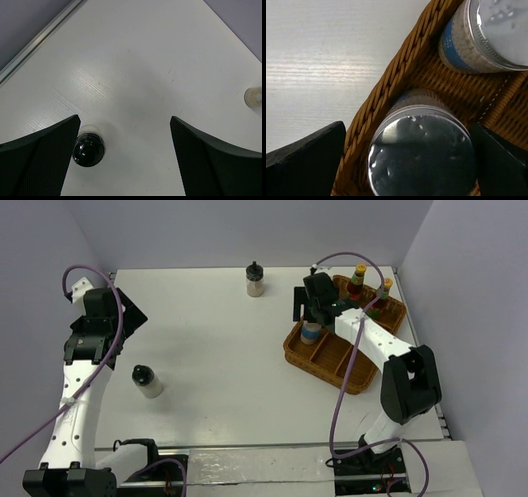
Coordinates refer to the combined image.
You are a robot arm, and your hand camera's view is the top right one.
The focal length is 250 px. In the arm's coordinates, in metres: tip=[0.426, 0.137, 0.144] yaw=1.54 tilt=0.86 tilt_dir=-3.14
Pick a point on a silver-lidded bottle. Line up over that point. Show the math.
Silver-lidded bottle: pixel (420, 173)
Spot straight below the gripper: (406, 128)
Error right in the picture ~ 0.010 m
Error up in the picture ~ -0.017 m
Picture right, in the arm's axes = (cos(yaw), sin(yaw)) = (cos(1.54), sin(1.54)) = (0.031, 1.000)
Picture up, in the arm's axes = (-sin(yaw), cos(yaw)) = (-1.000, 0.031)
Move = error right * picture right + error up * picture up = 0.010 * (0.031, 1.000) + (-0.017) * (-1.000, 0.031) = (0.017, 0.009) m
Goal = tip + move = (0.426, 0.137) + (0.017, 0.009) = (0.443, 0.146) m
Distance to move = sqrt(0.017**2 + 0.009**2) = 0.019 m
Lined up before the move (within 0.02 m)? 0.019 < 0.02, so yes
